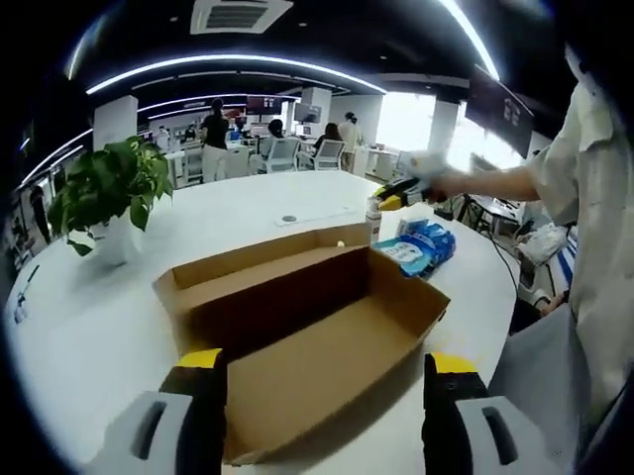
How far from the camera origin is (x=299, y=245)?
16.56 inches

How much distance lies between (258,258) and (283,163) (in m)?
2.53

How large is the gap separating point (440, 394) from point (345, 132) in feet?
11.84

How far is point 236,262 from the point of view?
0.35m

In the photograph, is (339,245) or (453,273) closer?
(339,245)

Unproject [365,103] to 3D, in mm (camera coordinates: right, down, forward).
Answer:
(1015, -4106, 4389)

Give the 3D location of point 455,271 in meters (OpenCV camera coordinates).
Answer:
(0.321, 0.035, 0.452)

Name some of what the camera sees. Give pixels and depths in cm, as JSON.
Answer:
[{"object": "shoe box", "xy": [307, 327], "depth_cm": 28.5}]

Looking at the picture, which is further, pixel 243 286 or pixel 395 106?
pixel 395 106

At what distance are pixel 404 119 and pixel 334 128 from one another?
2520mm

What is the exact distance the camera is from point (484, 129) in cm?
70.5

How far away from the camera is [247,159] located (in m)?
2.56

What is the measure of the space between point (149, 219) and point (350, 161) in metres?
3.45

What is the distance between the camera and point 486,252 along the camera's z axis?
1.892ft

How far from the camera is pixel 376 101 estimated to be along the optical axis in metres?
4.17

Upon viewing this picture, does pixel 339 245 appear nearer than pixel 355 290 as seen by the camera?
No

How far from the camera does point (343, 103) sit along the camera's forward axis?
15.718 feet

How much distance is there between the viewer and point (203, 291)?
23.6 cm
